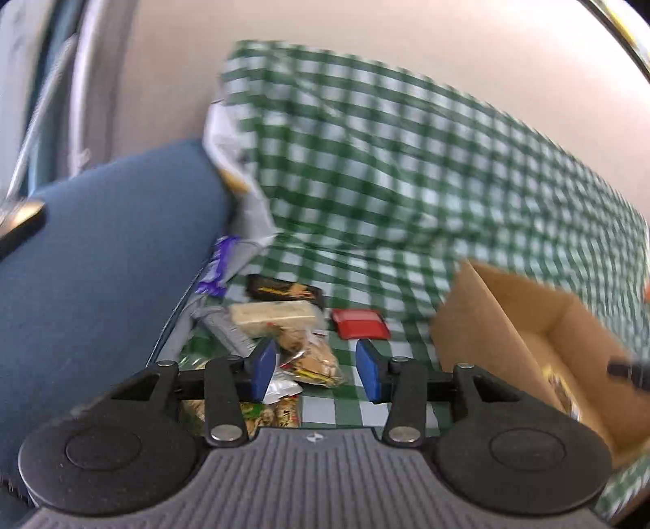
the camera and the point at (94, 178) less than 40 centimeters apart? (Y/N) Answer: Y
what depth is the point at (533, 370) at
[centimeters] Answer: 21.0 centimeters
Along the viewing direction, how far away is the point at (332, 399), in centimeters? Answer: 30.3 centimeters
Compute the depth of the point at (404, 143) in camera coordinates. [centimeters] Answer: 58.5 centimeters
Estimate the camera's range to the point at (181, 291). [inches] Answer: 12.6 inches
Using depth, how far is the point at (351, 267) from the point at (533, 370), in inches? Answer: 15.3 inches
